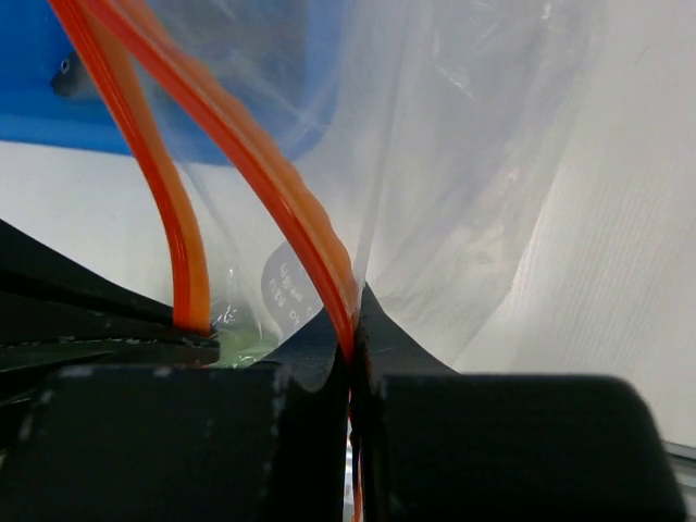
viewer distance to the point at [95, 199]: 39.4 centimetres
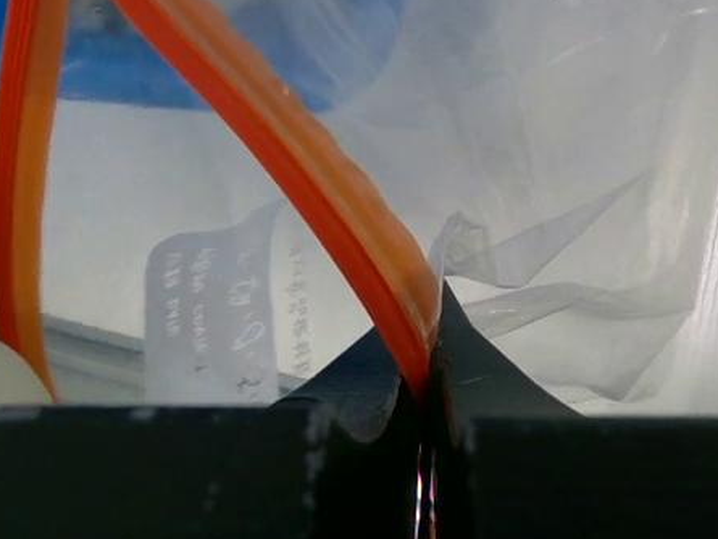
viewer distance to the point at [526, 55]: 31.9 centimetres
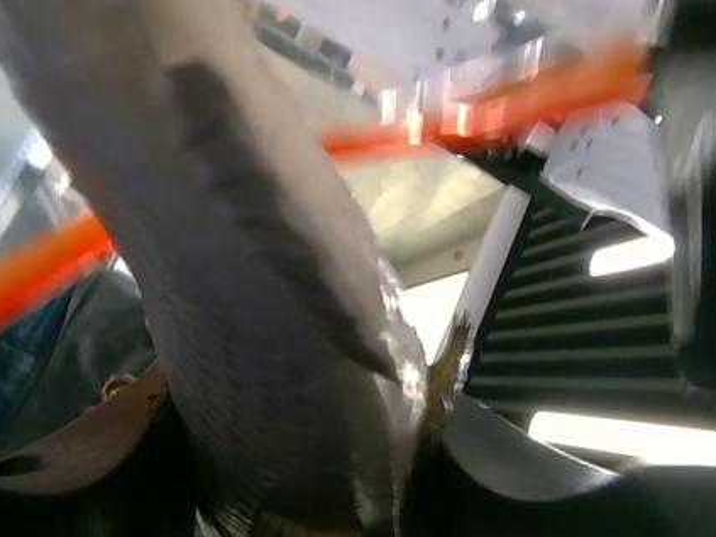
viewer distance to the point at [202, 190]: 6.5 centimetres
